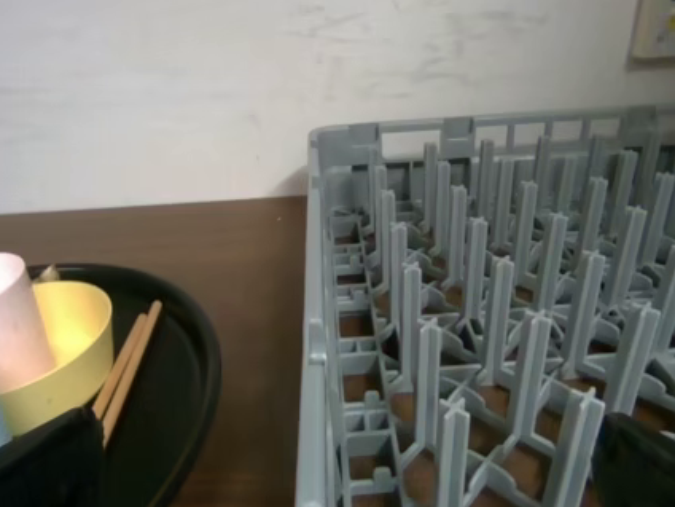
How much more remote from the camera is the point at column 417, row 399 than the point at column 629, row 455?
18.4 cm farther.

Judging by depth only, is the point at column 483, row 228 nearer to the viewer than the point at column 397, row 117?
Yes.

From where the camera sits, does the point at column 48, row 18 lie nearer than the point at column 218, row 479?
No.

